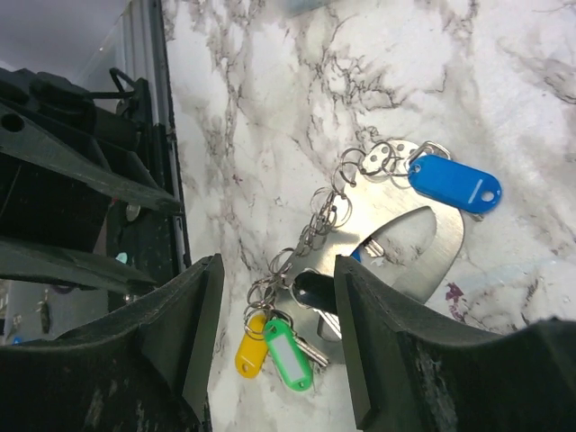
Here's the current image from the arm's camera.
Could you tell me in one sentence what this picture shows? Dark gripper fingers reach over a marble-patterned surface where a flat metal holder lies with a row of small rings carrying keys and colourful plastic tags.
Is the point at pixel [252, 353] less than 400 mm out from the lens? Yep
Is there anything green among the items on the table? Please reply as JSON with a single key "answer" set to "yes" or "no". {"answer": "yes"}
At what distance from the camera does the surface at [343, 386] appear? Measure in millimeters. 212 mm
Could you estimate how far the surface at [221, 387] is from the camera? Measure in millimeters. 274 mm
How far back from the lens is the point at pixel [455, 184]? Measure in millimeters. 187 mm
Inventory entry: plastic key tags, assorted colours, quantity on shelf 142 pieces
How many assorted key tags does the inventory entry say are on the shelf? 142 pieces
